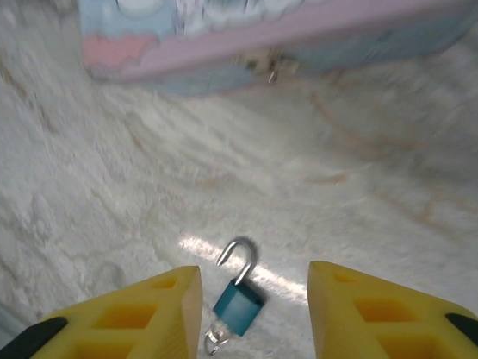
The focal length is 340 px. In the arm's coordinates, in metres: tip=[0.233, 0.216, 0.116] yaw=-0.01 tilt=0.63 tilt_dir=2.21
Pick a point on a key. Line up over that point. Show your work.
Key: at (213, 343)
Where the gripper would land: (329, 222)
Error right in the picture ≈ -0.077 m
Error up in the picture ≈ -0.083 m
Picture right, in the arm's axes = (cos(yaw), sin(yaw)) = (cos(-0.01), sin(-0.01)) = (1.000, -0.010)
Picture up, in the arm's axes = (-sin(yaw), cos(yaw)) = (0.010, 1.000)
Move = error right × picture right + error up × picture up = -0.077 × (1.000, -0.010) + (-0.083) × (0.010, 1.000) = (-0.078, -0.082) m
New position = tip + move = (0.233, 0.216) + (-0.078, -0.082) = (0.155, 0.134) m
Length of the move = √((-0.078)² + (-0.082)²) = 0.113 m
Lined up before the move (within 0.02 m)? 0.113 ≥ 0.02, so no
